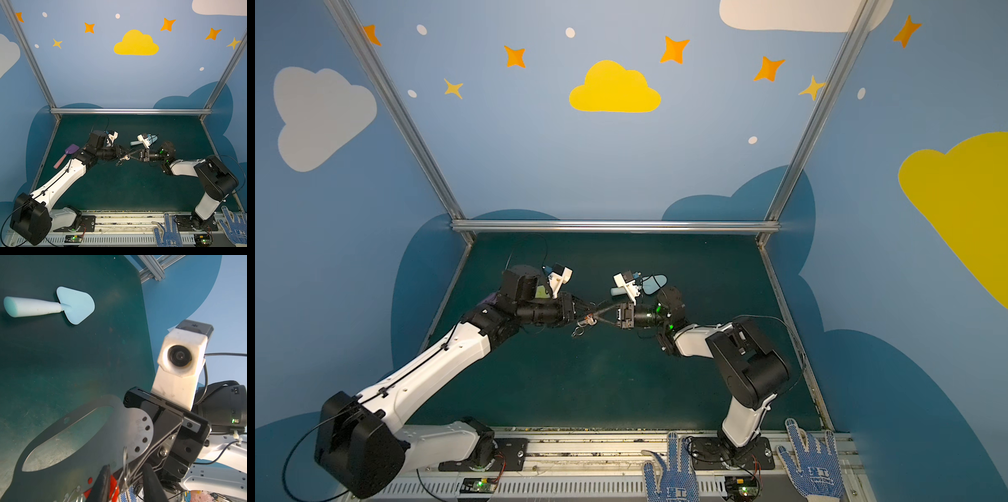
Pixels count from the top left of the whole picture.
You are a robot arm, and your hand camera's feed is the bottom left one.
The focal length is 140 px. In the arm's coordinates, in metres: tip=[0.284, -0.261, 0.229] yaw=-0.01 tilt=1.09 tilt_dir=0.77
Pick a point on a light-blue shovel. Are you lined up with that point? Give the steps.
Light-blue shovel: at (51, 306)
Where the gripper would land if it went straight down: (13, 444)
Gap right in the picture ≈ 0.019 m
Gap up in the picture ≈ 0.233 m
Picture right, in the arm's axes = (cos(yaw), sin(yaw)) = (cos(-0.01), sin(-0.01)) = (1.000, -0.010)
Picture up, in the arm's axes = (-sin(yaw), cos(yaw)) = (0.010, 1.000)
Move = gap right * picture right + gap up * picture up = 0.019 * (1.000, -0.010) + 0.233 * (0.010, 1.000) = (0.021, 0.233) m
New position = tip + move = (0.284, -0.261) + (0.021, 0.233) = (0.305, -0.028) m
Distance to move = sqrt(0.021^2 + 0.233^2) = 0.234 m
Lined up (within 0.02 m)? 0.234 >= 0.02, so no
